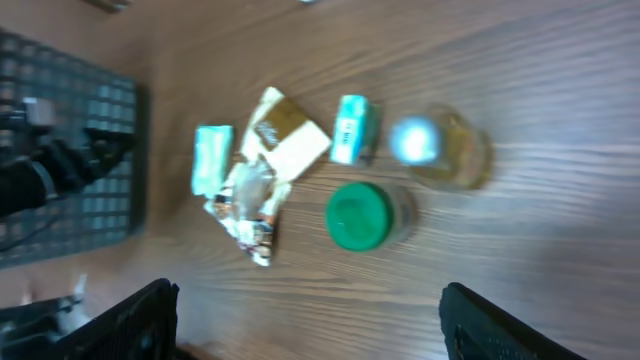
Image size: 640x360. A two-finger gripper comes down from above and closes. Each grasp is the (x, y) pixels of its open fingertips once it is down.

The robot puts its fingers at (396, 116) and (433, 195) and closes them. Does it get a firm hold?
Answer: Yes

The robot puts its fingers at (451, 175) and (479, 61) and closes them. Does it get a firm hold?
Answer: No

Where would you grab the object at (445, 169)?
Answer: [[396, 176], [469, 108]]

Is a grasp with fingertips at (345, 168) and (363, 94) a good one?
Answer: Yes

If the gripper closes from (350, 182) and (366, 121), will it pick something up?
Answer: No

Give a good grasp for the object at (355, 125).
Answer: [[354, 169], [366, 96]]

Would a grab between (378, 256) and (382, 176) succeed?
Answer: Yes

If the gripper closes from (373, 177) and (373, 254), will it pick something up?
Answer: Yes

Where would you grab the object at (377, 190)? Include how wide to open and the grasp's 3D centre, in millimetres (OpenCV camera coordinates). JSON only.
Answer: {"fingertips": [[365, 173], [375, 258]], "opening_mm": 86, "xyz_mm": [53, 38, 328]}

